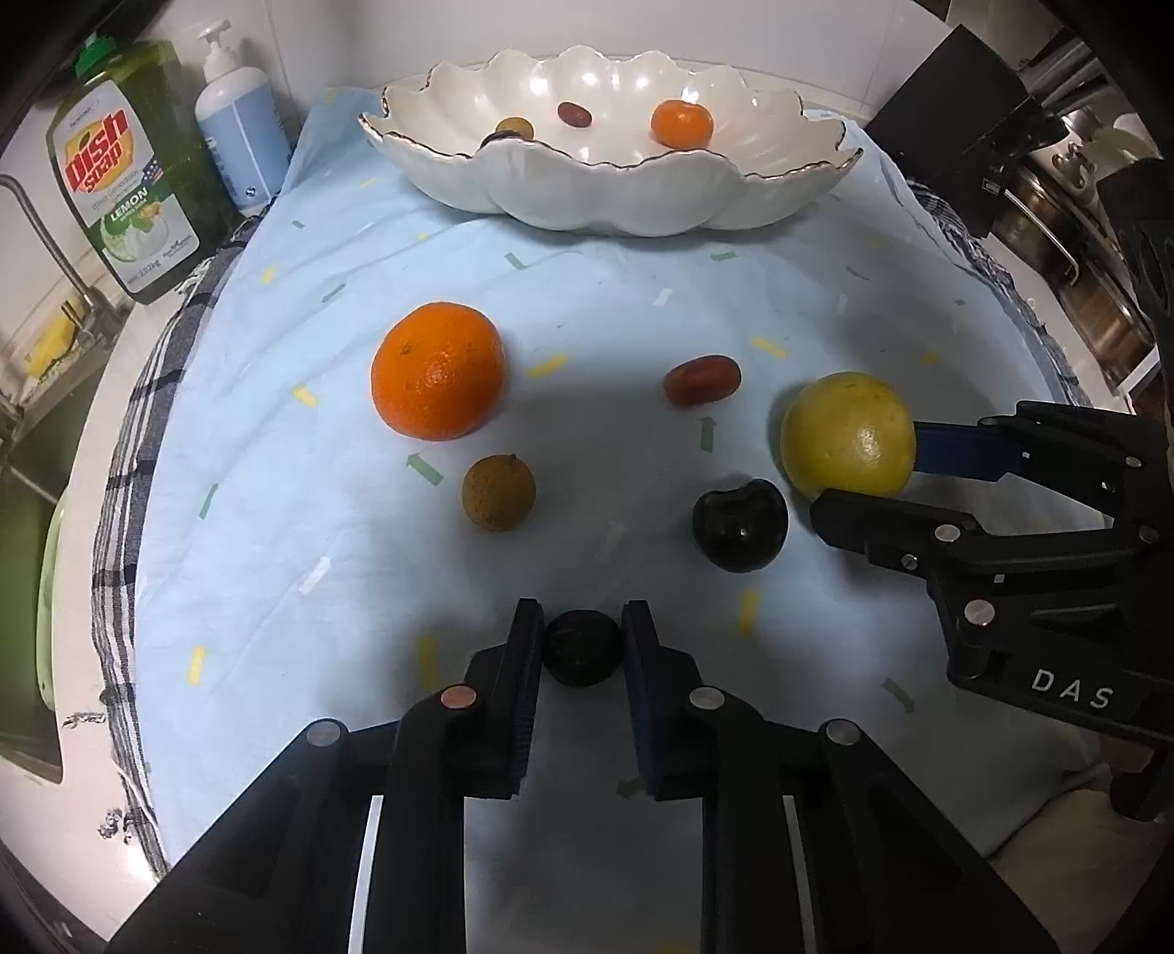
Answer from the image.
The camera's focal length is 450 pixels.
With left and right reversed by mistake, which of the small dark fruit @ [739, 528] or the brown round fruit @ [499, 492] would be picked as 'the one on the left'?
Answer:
the small dark fruit
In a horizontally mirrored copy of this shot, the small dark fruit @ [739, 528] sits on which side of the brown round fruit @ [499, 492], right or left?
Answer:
left
